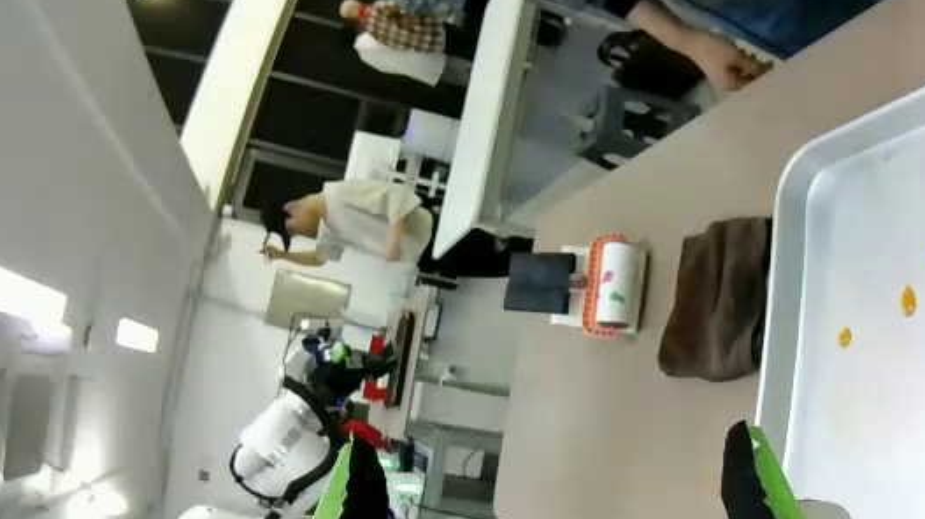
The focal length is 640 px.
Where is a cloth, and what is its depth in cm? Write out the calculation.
Pixel: (718, 297)
Endpoints: (707, 381), (722, 220)
Span in the image = sqrt((722 - 707)^2 + (381 - 220)^2) = 162 px
Physical span: about 16.4 cm
Depth = focal length * physical span / span in the image = 640 * 16.4 / 162 = 64.8 cm
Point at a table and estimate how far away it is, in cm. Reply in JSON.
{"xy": [632, 419], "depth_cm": 75.9}
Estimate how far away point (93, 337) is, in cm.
303.2
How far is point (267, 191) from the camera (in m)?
5.57
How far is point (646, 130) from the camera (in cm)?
246.3
